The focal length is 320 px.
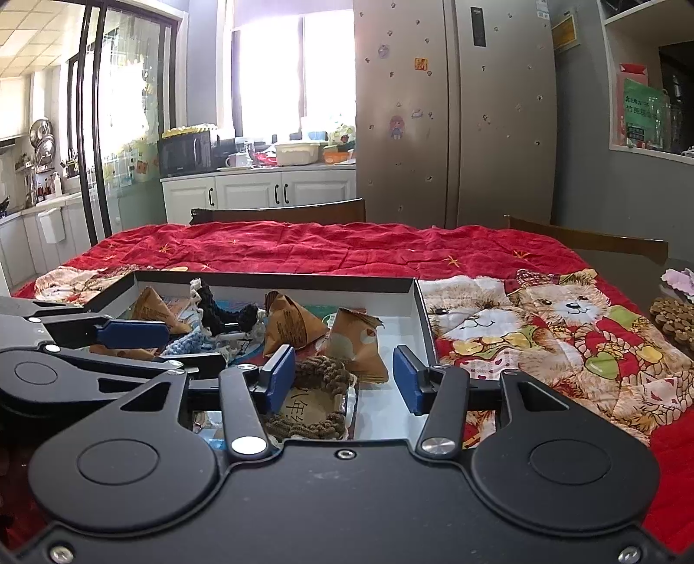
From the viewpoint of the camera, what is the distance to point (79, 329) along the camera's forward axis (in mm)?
135

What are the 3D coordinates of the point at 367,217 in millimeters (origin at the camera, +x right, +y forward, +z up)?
(98, 1405, 244)

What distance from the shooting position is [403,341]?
26.4 centimetres

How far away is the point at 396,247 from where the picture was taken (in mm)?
488

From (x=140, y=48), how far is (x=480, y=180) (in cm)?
237.3

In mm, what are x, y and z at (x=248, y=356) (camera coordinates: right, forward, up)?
(-76, 239, -65)

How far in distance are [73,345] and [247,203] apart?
1.83 metres

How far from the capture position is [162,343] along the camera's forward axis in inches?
7.10

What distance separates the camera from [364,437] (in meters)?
0.17

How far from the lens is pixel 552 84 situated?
1028 mm

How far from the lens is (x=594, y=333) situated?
246 mm

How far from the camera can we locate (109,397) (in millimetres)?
82

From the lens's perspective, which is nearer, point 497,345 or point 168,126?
point 497,345

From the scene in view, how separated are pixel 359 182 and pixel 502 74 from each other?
811 millimetres

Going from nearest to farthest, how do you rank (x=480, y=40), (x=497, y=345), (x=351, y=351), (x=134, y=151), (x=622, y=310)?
(x=351, y=351)
(x=497, y=345)
(x=622, y=310)
(x=480, y=40)
(x=134, y=151)

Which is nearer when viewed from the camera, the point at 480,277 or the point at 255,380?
the point at 255,380

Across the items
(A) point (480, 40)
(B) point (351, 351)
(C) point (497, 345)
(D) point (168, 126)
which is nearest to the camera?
(B) point (351, 351)

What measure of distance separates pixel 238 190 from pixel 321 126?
2.258 ft

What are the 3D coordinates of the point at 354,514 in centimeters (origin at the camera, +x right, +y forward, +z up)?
(0.1, 3.9, -3.7)

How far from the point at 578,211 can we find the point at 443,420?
1428 mm

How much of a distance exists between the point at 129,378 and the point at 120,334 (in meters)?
0.08

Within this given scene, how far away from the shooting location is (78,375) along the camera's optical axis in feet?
0.28

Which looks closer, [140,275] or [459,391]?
[459,391]
